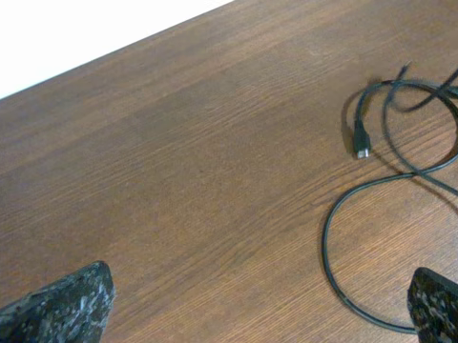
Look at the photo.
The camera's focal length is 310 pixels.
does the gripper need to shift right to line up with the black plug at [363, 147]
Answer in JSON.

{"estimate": true}

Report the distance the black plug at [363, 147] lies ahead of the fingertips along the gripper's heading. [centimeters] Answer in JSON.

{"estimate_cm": 29.9}

